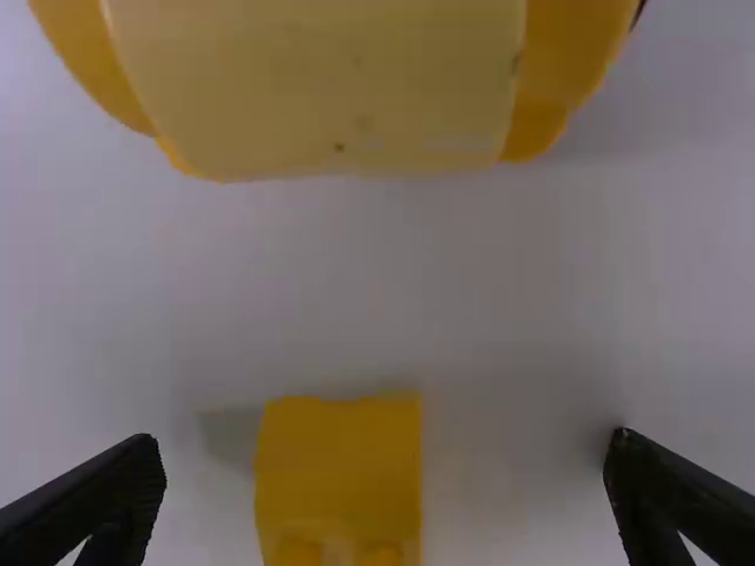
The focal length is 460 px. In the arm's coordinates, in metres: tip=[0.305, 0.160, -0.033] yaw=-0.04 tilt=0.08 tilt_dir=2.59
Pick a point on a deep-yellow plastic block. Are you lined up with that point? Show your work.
Deep-yellow plastic block: at (339, 478)
Where the gripper would land: (382, 458)
Error right in the image ≈ -0.006 m
Error up in the image ≈ 0.008 m (measured parallel to the ground, though from here the point appears below the landing spot)
Image right, in the arm's axes = (cos(yaw), sin(yaw)) = (cos(-0.04), sin(-0.04)) = (0.999, -0.040)
Image up, in the arm's axes = (-sin(yaw), cos(yaw)) = (0.040, 0.999)
Move = error right * image right + error up * image up = -0.006 * (0.999, -0.040) + 0.008 * (0.040, 0.999) = (-0.006, 0.008) m
Goal = tip + move = (0.305, 0.160) + (-0.006, 0.008) = (0.299, 0.168) m
Distance to move = sqrt((-0.006)^2 + 0.008^2) = 0.010 m
Lined up (within 0.02 m)? 0.010 < 0.02, so yes
